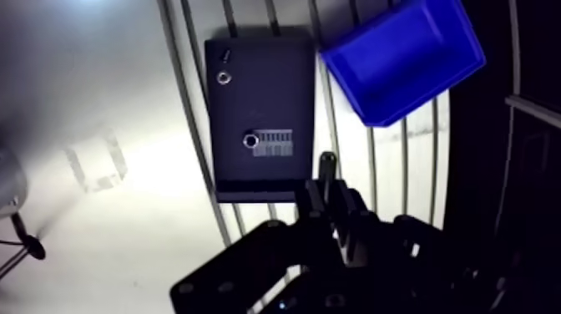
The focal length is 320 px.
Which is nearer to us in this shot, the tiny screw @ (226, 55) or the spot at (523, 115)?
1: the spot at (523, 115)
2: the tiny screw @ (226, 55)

2

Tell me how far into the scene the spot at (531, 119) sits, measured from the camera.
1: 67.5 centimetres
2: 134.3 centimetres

2

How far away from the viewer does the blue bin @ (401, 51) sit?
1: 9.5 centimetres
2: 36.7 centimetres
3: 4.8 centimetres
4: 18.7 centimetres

2

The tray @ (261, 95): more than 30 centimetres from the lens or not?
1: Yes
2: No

1

